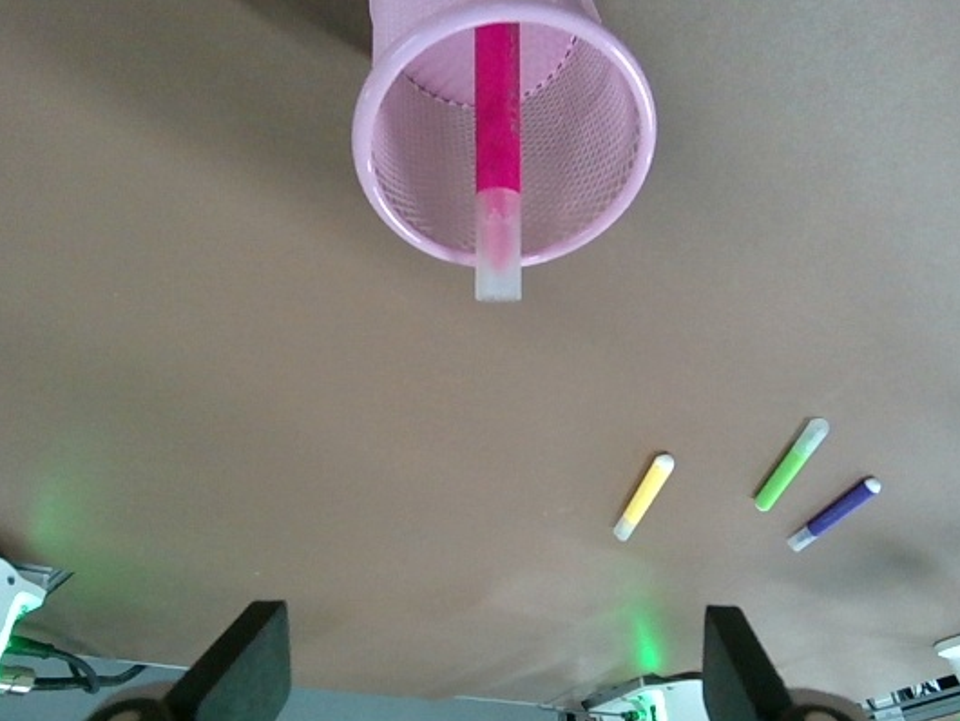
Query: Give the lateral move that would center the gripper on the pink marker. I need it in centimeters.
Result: Left by 0.4 centimetres.
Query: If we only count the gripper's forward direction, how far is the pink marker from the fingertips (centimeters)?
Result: About 7.5 centimetres.
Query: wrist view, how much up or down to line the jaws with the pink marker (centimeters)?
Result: Up by 16.6 centimetres.
